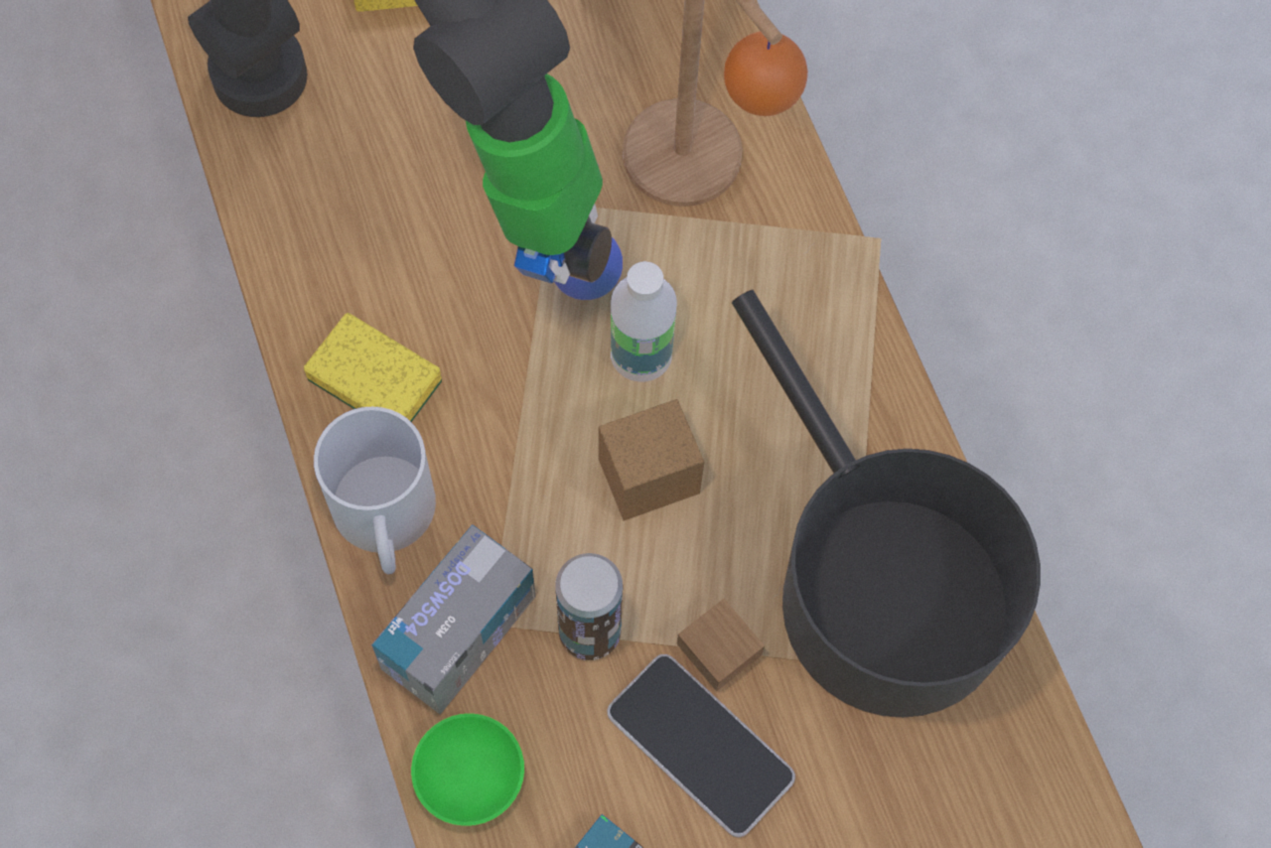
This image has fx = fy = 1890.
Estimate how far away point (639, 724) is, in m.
1.566
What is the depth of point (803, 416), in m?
1.552
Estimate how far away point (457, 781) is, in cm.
154.9
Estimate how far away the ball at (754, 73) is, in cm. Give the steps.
Real size: about 6.5 cm
Edges: (724, 73), (807, 73)
Apparent size = 807 - 724 = 83 px
Depth = focal length * real size / apparent size = 1890 * 6.5 / 83 = 148.0 cm
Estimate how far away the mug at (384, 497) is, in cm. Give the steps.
Real size: about 12.7 cm
Edges: (351, 411), (403, 547)
Apparent size = sqrt((403 - 351)^2 + (547 - 411)^2) = 146 px
Depth = focal length * real size / apparent size = 1890 * 12.7 / 146 = 164.4 cm
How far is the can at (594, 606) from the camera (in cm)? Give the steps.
Real size: about 5.0 cm
Edges: (557, 606), (622, 606)
Apparent size = 622 - 557 = 65 px
Depth = focal length * real size / apparent size = 1890 * 5.0 / 65 = 145.4 cm
